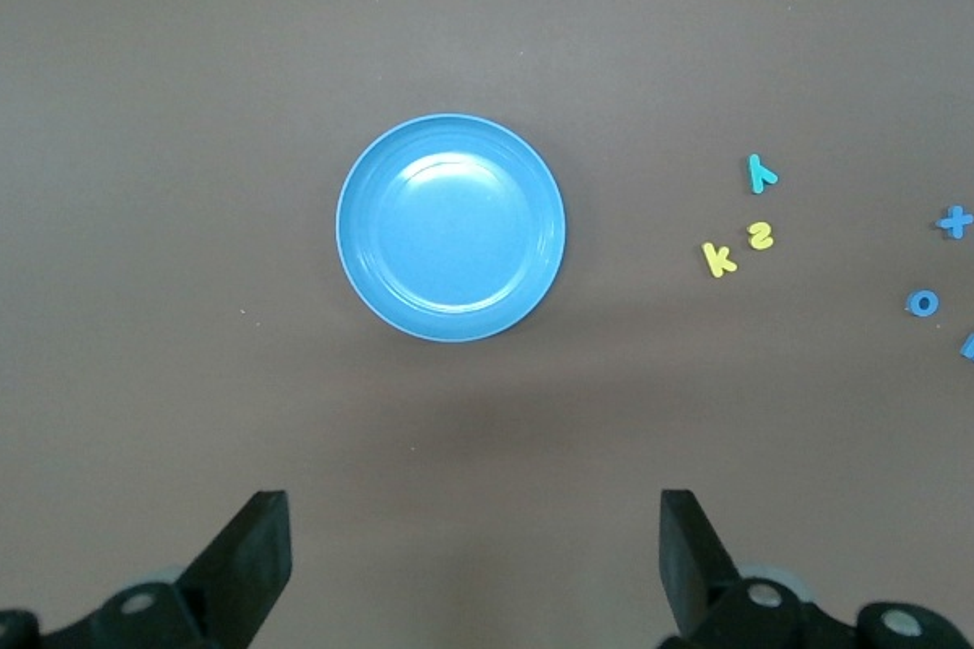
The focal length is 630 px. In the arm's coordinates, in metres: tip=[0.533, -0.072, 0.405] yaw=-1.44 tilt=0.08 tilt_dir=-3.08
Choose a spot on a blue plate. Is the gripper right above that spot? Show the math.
Blue plate: at (452, 214)
Going straight down, the gripper lands at: (507, 260)
Offset right in the picture ~ -0.049 m
Offset up in the picture ~ 0.042 m
Picture right, in the arm's axes = (cos(yaw), sin(yaw)) = (cos(-1.44), sin(-1.44)) = (0.130, -0.991)
Picture up, in the arm's axes = (-sin(yaw), cos(yaw)) = (0.991, 0.130)
Move = offset right * picture right + offset up * picture up = -0.049 * (0.130, -0.991) + 0.042 * (0.991, 0.130) = (0.035, 0.054) m
Target = tip + move = (0.533, -0.072) + (0.035, 0.054) = (0.568, -0.018) m
Length of the move = sqrt(0.035**2 + 0.054**2) = 0.064 m
Lined up (within 0.02 m)? 0.064 >= 0.02, so no
